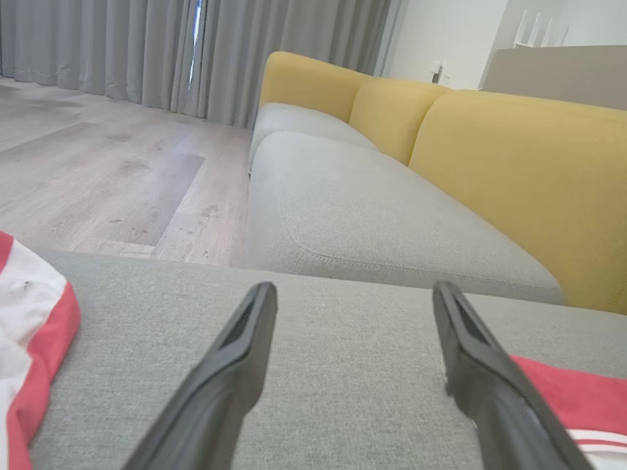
Depth of the yellow backrest at (594, 189) from the viewer?
0.73 m
Given the surface at (68, 133) and the surface at (237, 283), return the one closer to the camera.
The surface at (237, 283)
Nearer to camera: the surface at (3, 418), or the surface at (499, 418)?
The surface at (499, 418)
Along the viewing direction, how far away is the surface at (410, 53)?
2.72 m
Compare the surface at (348, 63) with the surface at (337, 91): which one is closer to the camera?
The surface at (337, 91)
